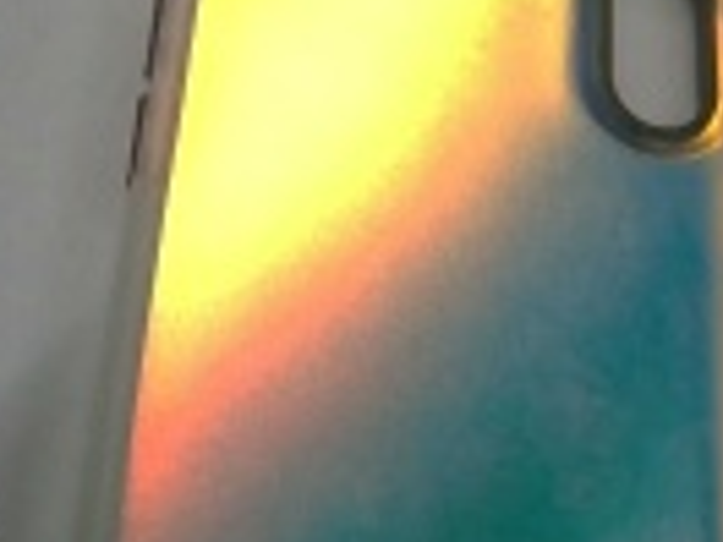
depth reading for the iridescent phone case at (451, 418) (m) = 0.128
d(the iridescent phone case at (451, 418), the spot at pixel (687, 227)) (m) = 0.040
the spot at pixel (687, 227) camera distance (m) = 0.144
